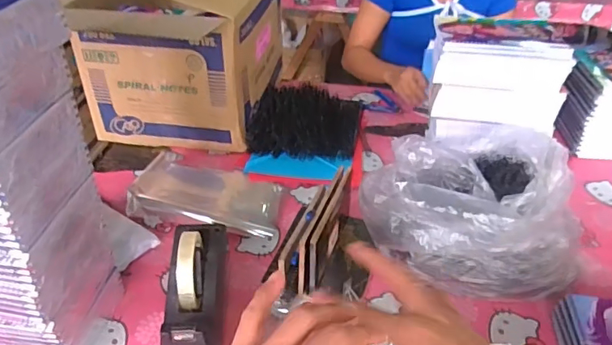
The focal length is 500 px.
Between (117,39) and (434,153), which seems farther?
(117,39)

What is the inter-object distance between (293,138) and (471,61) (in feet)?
1.259

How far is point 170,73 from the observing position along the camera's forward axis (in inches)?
39.71

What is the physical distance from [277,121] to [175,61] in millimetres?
247

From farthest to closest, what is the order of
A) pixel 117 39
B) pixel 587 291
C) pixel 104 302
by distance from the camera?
pixel 117 39 > pixel 587 291 > pixel 104 302

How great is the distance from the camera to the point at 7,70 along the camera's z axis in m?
0.467

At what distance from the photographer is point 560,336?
703 mm

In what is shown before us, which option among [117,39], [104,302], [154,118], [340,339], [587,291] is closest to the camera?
[340,339]

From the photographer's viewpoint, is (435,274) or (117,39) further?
(117,39)

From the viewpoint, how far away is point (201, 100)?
1030 mm

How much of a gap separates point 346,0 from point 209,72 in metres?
1.394

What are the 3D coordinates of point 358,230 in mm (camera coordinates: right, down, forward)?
(93, 103, 900)

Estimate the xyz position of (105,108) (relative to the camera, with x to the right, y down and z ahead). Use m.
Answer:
(-0.435, -0.138, 1.094)

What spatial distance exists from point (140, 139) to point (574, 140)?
37.68 inches

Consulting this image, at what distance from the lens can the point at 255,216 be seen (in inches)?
43.82

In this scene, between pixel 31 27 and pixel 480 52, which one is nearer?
pixel 31 27

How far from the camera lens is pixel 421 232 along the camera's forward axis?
0.691m

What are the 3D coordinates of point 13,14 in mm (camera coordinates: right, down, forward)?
(-270, -145, 465)

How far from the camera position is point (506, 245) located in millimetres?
652

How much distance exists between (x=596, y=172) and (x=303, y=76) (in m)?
1.745

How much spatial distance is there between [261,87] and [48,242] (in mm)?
690

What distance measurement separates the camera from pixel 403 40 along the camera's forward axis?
1.471 metres

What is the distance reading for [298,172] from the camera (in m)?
1.069
